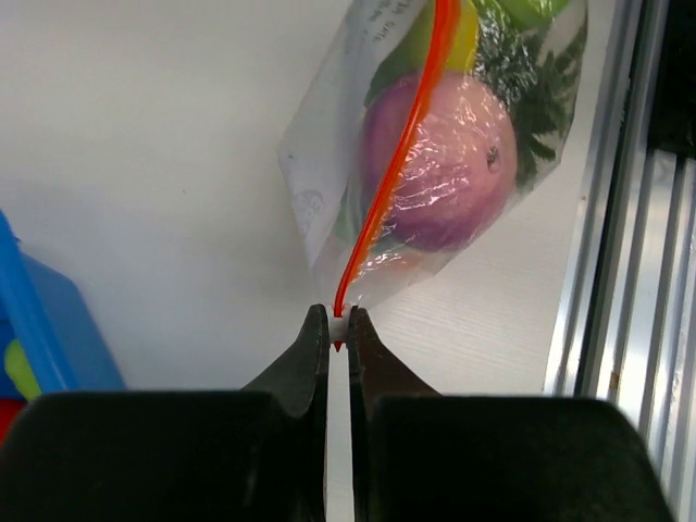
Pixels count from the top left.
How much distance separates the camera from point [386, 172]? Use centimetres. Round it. ~15 centimetres.
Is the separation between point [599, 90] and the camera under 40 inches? Yes.
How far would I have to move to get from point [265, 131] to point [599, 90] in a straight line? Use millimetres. ~333 millimetres.
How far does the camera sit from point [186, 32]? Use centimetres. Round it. ~42 centimetres.
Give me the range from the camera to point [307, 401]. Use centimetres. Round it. ~7 centimetres.
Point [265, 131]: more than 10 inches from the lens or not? Yes.
